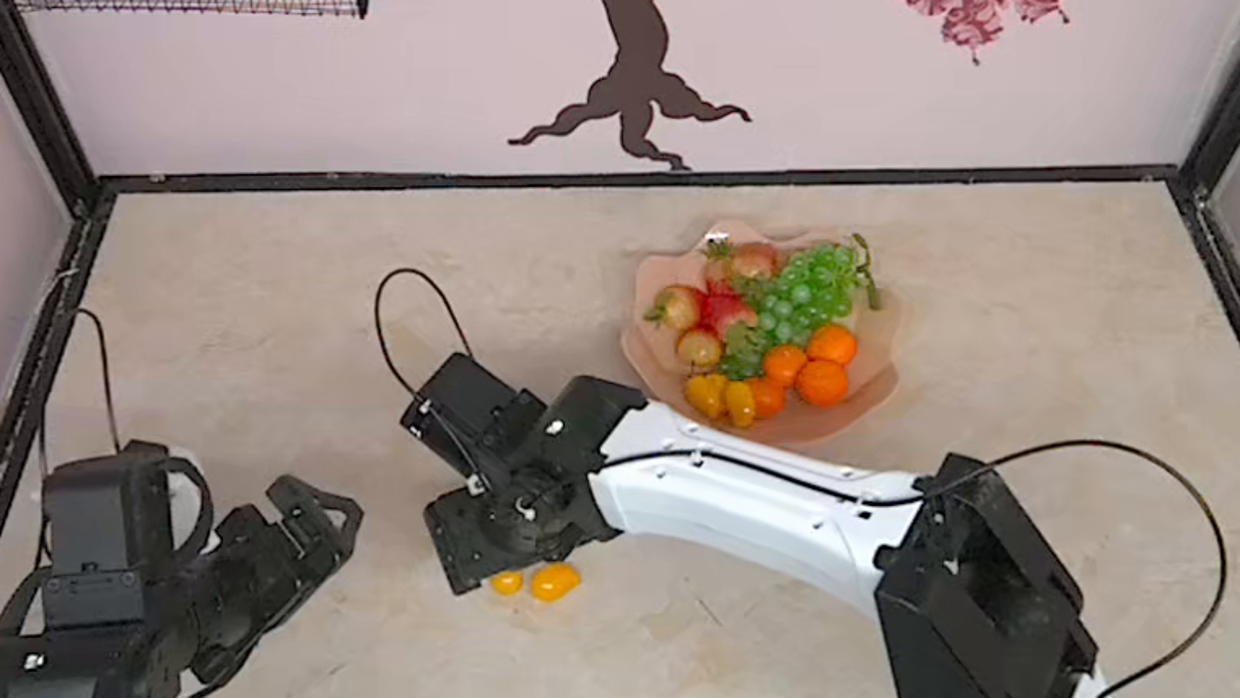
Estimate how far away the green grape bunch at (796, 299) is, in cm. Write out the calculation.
Edges: (726, 340), (866, 258)
Physical span ≈ 14.5 cm
Span in pixels = √((866 − 726)² + (340 − 258)²) = 162 px
Focal length ≈ 1180 px
Depth = focal length × physical span / span in pixels = 1180 × 14.5 / 162 = 105.6 cm
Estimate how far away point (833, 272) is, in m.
1.043
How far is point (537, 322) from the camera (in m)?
1.120
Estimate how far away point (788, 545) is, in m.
0.593
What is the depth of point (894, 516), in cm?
56.6
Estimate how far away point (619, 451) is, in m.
0.650
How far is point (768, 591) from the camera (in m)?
0.948
